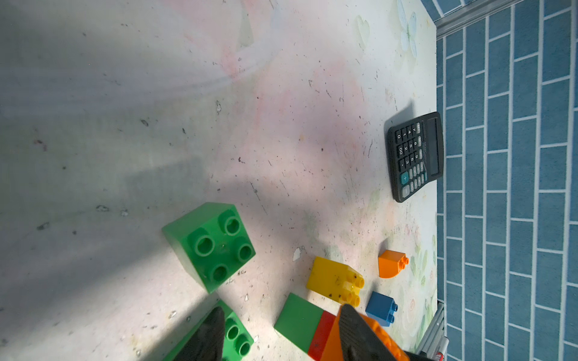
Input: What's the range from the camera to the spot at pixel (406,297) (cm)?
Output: Close to 39.8 centimeters.
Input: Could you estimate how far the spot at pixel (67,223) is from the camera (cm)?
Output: The depth is 9.5 centimeters.
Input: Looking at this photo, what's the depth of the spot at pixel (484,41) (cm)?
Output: 50.1 centimeters, roughly.
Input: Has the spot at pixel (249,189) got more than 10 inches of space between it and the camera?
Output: Nope.
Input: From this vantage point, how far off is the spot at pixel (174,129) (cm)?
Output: It's about 12.3 centimeters away.
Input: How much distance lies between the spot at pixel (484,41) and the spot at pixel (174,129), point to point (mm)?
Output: Just about 750 millimeters.
